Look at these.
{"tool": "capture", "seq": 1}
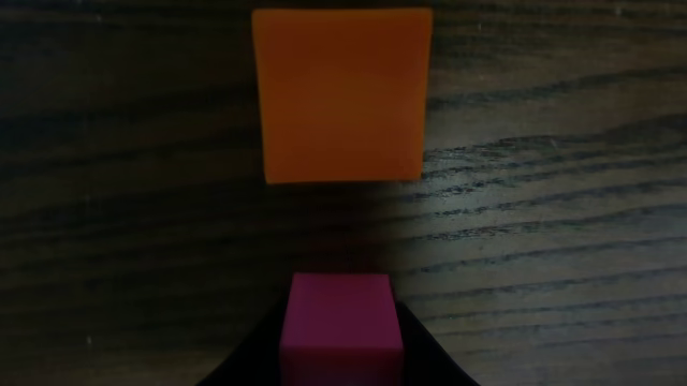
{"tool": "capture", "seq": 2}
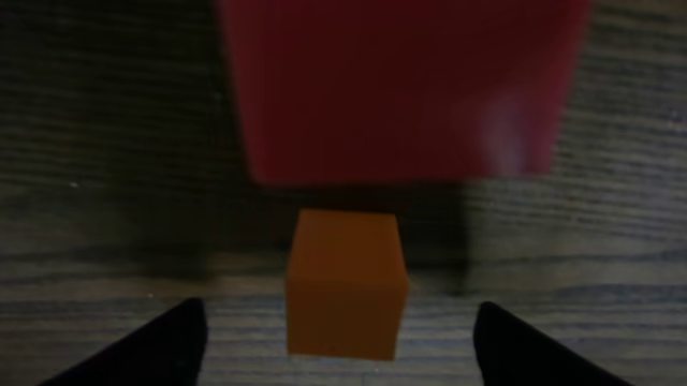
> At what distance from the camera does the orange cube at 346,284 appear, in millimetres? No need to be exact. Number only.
71
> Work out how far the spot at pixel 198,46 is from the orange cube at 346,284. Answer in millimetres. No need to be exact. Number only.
60
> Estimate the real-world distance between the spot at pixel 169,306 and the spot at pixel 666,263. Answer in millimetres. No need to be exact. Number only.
152
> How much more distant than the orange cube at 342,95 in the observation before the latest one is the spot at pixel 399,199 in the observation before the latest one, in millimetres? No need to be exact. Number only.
35
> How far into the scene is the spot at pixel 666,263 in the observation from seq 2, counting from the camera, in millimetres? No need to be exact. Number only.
99
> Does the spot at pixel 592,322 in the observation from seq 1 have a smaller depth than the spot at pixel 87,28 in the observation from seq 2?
no
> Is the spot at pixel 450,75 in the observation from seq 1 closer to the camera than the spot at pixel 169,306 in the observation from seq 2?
yes
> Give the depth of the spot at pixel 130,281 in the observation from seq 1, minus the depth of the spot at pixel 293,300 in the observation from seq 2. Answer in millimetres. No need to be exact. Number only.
21
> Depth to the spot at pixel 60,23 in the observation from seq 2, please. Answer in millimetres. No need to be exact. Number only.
74
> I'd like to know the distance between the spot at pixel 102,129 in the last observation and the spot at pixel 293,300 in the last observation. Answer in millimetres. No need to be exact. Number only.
63
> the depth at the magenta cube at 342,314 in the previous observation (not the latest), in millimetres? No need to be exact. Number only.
79
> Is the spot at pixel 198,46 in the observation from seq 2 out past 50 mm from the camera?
yes
